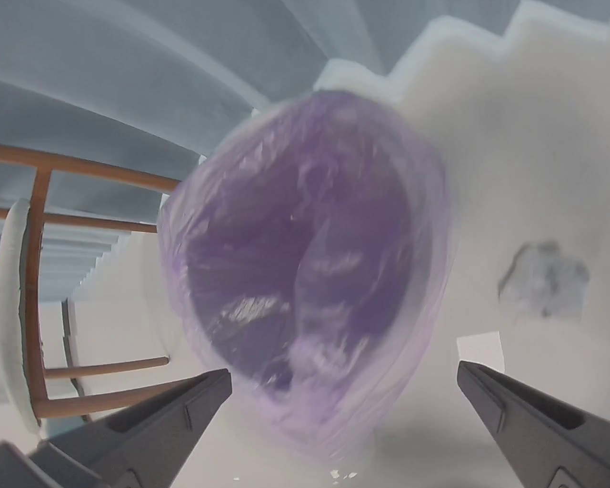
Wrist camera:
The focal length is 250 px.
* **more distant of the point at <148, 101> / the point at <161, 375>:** point at <161, 375>
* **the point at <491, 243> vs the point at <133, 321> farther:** point at <133, 321>
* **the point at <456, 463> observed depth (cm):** 25.0
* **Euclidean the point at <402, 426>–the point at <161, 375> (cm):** 80.2
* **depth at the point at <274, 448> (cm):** 47.5
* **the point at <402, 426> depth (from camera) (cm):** 31.3
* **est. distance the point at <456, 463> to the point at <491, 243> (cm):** 34.4
